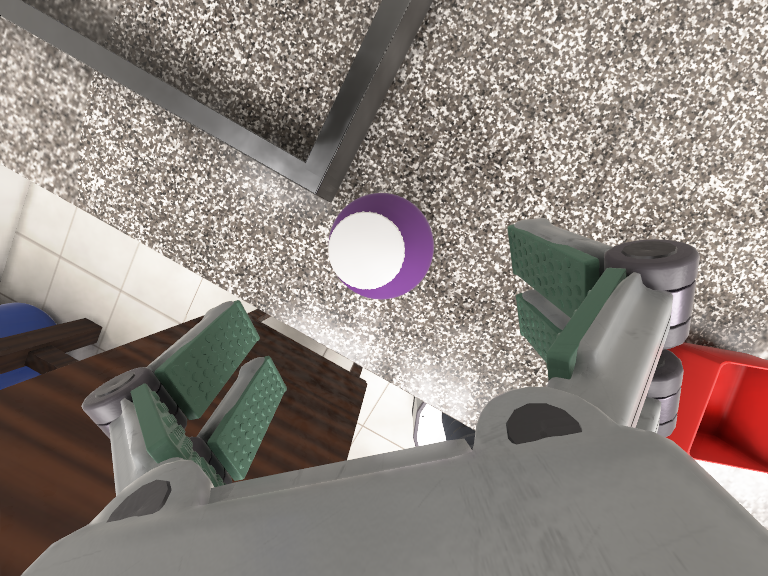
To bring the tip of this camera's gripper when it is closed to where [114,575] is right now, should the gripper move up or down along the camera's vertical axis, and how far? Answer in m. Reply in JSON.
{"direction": "down", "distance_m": 0.019}

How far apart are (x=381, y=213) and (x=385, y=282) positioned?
0.236ft

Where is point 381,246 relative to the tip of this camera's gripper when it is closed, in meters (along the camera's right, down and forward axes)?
(-0.001, -0.035, 0.029)

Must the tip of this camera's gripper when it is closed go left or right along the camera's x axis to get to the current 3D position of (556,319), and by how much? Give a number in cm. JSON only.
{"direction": "right", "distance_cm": 5.9}

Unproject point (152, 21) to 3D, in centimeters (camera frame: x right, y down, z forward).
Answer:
(-33.8, -38.9, 42.9)

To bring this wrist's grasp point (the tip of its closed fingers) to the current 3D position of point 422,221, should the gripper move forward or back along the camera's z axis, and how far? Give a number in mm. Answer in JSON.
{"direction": "forward", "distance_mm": 103}

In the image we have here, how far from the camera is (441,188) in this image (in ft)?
1.43

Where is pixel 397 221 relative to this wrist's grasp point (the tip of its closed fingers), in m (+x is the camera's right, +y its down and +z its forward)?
(0.010, -0.060, 0.082)

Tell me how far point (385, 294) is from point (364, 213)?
0.314 ft

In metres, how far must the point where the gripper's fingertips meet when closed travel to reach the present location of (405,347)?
0.36

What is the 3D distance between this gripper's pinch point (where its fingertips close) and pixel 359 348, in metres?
0.37

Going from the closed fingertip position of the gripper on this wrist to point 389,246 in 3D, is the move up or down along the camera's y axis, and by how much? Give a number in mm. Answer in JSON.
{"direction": "up", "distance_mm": 35}

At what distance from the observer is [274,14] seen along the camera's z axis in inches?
16.37

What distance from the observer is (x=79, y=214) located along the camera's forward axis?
143.6 centimetres

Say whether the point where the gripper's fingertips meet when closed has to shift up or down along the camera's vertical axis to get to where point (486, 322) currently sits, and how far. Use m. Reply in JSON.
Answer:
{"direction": "down", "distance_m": 0.042}

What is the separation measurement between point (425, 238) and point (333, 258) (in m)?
0.09

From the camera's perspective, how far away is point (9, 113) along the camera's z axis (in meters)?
0.47

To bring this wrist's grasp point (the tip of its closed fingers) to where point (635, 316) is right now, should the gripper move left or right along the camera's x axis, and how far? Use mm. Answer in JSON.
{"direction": "right", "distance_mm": 47}

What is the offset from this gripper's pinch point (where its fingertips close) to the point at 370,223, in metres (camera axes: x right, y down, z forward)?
(-0.007, -0.047, 0.028)

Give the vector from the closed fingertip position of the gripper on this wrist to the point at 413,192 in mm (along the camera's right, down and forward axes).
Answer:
(44, -155, 311)
